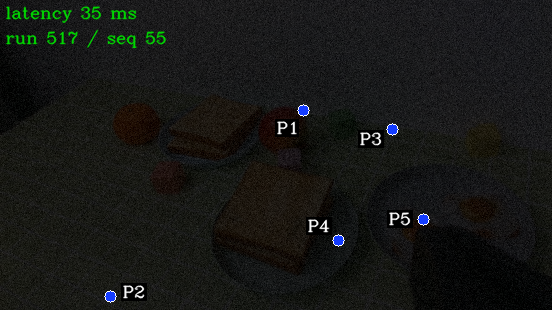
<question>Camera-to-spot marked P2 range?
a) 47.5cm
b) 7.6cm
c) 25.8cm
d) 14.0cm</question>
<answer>a)</answer>
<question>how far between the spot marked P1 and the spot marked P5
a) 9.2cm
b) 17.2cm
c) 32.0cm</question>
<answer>c)</answer>
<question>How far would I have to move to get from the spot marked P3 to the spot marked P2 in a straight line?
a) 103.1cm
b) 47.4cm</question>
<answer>b)</answer>
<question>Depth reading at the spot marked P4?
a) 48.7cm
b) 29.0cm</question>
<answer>a)</answer>
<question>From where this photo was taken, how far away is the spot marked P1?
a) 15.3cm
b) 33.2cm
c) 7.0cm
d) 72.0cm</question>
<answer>d)</answer>
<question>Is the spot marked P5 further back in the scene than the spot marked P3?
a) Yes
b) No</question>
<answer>b)</answer>
